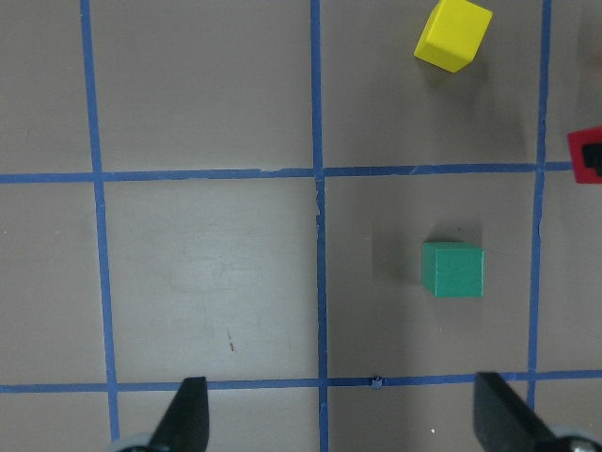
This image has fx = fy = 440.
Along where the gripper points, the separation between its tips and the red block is 0.245m.
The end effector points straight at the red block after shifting 0.240m right and 0.094m up.
